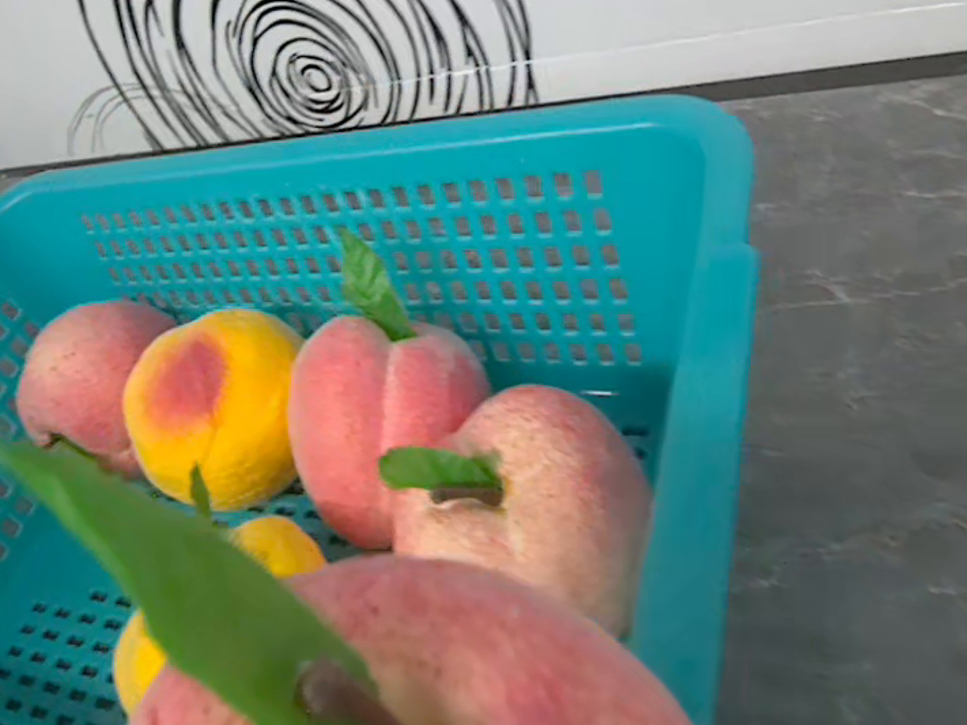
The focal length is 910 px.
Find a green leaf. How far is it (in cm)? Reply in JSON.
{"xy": [233, 627], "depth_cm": 8.6}
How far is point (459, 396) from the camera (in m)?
0.31
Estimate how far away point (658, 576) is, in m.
0.19
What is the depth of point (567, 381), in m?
0.35
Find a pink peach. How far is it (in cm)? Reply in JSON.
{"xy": [378, 396], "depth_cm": 30.5}
